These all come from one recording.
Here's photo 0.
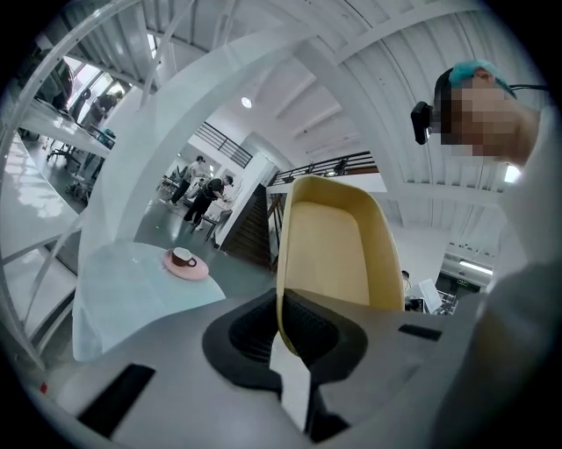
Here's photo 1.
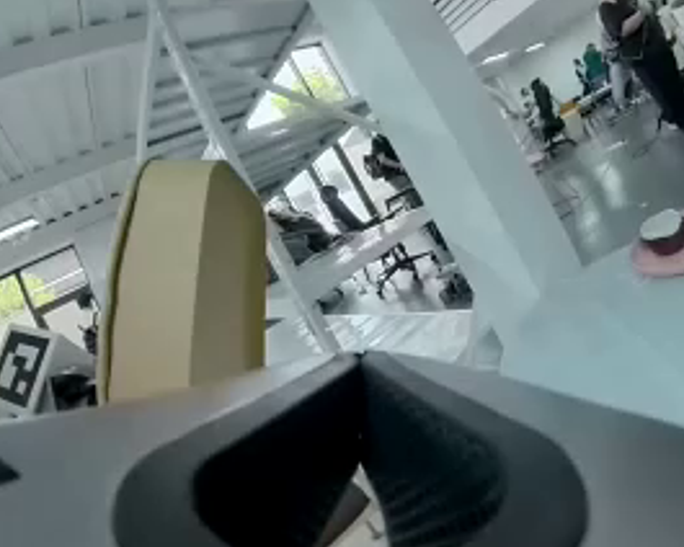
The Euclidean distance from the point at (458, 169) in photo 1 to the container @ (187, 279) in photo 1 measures 0.86 m.
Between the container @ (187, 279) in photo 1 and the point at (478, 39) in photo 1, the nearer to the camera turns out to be the container @ (187, 279) in photo 1.
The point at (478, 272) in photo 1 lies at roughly 1.07 m from the camera.
